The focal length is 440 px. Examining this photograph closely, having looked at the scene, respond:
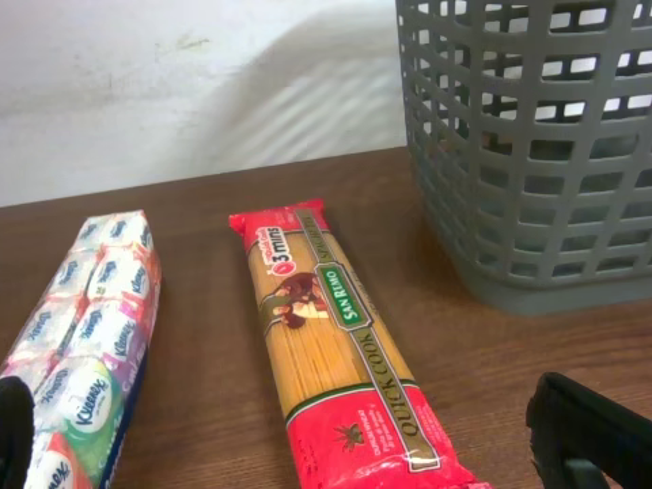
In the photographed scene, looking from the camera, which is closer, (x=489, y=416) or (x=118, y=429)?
(x=118, y=429)

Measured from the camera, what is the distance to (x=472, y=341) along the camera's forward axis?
0.33 meters

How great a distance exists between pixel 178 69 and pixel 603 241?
19.15 inches

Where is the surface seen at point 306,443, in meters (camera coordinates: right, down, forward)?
(-0.011, 0.108, 0.239)

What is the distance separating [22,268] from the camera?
0.45 m

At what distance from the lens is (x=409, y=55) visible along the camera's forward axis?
373mm

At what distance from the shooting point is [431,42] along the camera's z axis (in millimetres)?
310

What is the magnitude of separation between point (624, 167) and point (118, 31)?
522mm

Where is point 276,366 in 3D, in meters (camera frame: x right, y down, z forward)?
(-0.033, 0.081, 0.292)

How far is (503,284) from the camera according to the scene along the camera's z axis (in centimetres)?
33.4

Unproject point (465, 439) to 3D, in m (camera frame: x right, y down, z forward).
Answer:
(0.083, 0.116, 0.265)

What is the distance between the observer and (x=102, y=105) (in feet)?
1.77

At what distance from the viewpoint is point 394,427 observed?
239mm

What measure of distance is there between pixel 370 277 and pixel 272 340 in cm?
12.3

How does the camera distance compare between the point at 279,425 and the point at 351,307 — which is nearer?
the point at 279,425

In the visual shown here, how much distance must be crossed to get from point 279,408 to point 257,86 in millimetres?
420

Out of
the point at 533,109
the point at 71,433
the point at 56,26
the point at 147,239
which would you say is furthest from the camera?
the point at 56,26

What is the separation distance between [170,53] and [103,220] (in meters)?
0.27

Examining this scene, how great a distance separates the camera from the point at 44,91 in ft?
1.71

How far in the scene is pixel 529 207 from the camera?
0.28 metres

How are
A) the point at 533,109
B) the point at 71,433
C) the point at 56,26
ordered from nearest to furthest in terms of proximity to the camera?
the point at 71,433 < the point at 533,109 < the point at 56,26

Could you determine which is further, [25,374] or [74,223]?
[74,223]

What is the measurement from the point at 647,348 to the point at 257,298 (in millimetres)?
282
